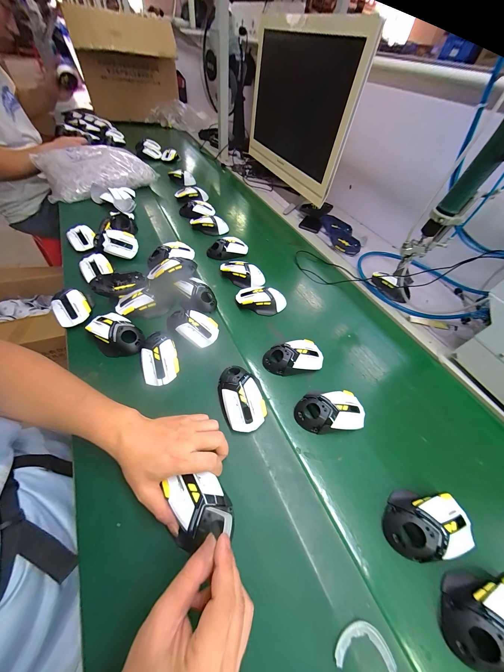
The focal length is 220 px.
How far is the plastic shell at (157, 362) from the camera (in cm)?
41.5
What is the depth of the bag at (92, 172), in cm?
82.5
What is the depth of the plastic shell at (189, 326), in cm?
46.5
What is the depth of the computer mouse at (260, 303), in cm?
53.5
